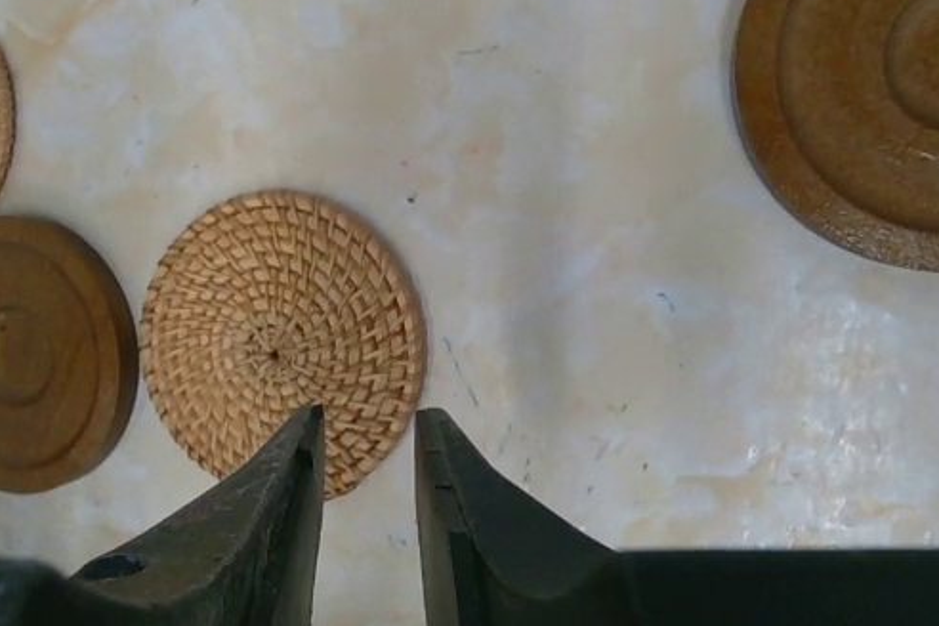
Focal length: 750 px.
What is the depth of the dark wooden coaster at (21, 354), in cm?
29.4
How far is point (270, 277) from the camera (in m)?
0.253
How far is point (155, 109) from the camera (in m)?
0.269
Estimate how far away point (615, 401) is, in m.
0.223
